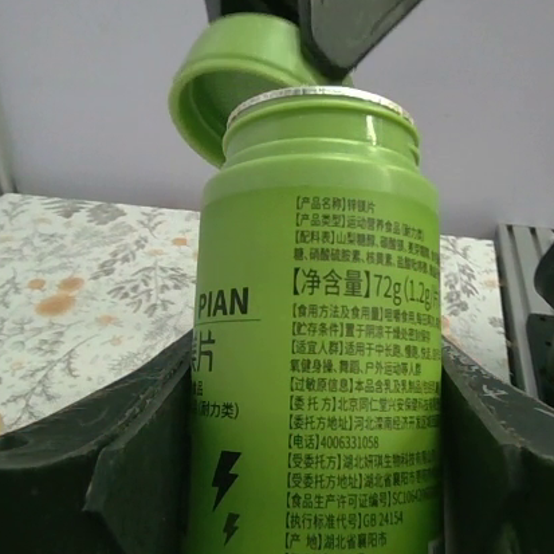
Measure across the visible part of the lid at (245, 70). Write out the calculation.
Actual span ≈ 4.2 cm
Endpoints: (175, 126), (297, 29)
Apparent span = √((297 - 175)² + (126 - 29)²) = 156 px
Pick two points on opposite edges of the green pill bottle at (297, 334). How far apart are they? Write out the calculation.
Actual span ≈ 4.5 cm
Endpoints: (193, 334), (439, 334)
Apparent span = 439 - 193 = 246 px
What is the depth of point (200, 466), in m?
0.100
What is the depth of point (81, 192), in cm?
87.5
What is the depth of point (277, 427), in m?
0.092
